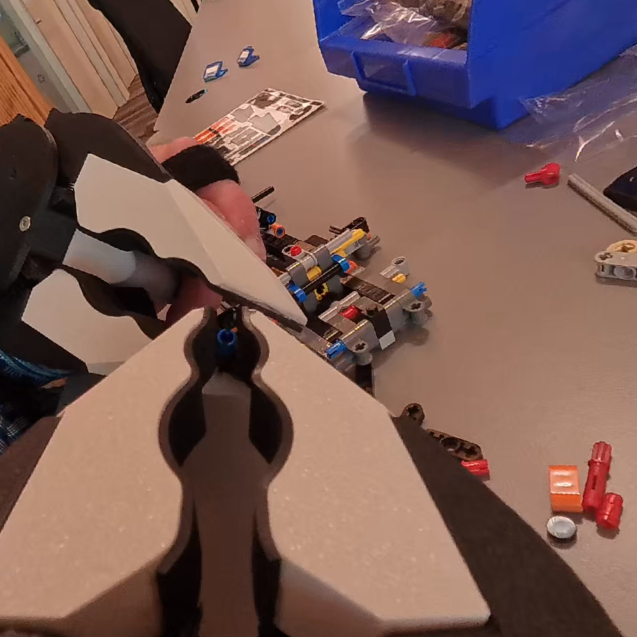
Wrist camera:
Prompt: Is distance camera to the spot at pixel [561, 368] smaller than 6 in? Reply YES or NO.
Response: NO

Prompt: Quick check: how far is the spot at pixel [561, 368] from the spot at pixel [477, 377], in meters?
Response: approximately 0.029 m

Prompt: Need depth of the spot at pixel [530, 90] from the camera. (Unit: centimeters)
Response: approximately 35.9 cm

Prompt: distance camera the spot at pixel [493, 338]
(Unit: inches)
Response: approximately 9.6 in

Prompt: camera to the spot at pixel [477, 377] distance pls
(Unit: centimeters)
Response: approximately 23.1 cm

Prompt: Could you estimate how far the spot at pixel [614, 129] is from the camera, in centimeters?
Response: approximately 31.1 cm

